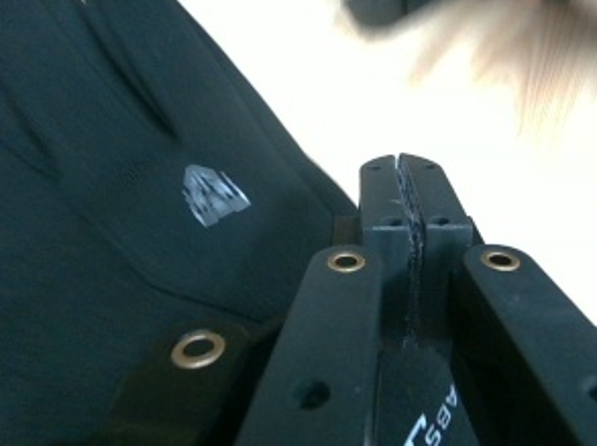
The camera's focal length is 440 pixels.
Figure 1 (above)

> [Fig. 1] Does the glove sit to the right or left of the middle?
left
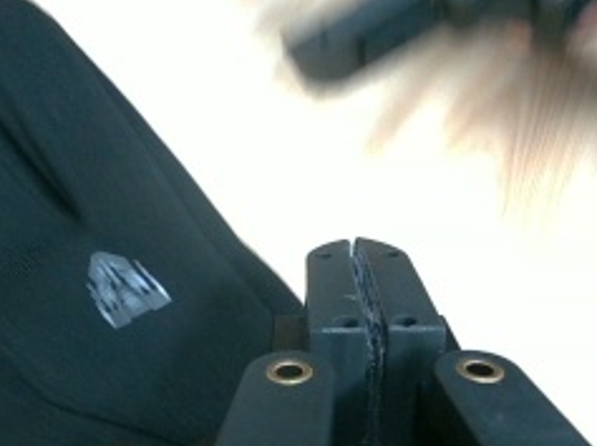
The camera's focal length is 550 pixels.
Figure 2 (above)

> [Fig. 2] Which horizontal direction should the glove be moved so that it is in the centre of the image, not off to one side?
right
